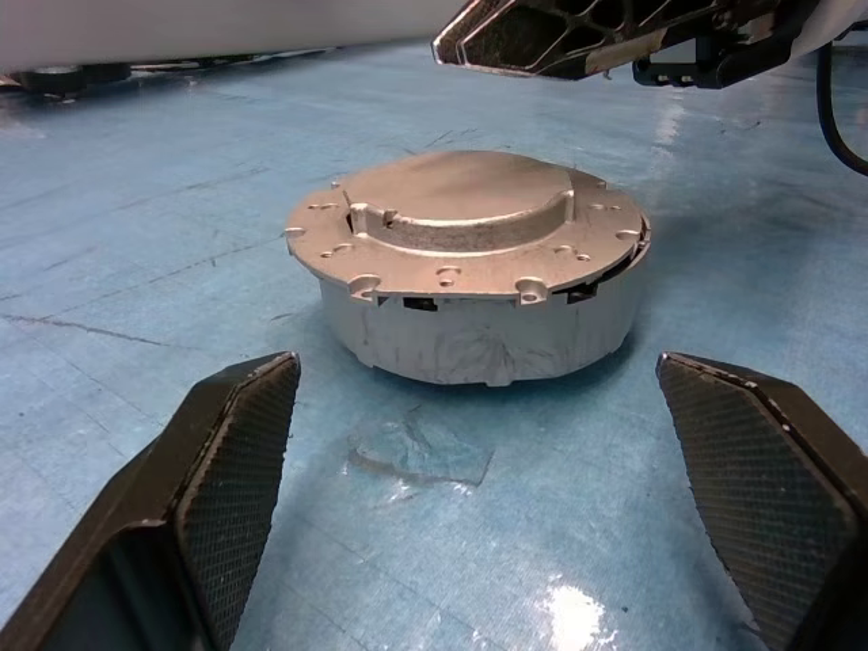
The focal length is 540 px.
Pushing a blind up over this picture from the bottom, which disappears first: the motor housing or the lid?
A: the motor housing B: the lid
A
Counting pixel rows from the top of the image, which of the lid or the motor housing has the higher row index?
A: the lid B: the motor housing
B
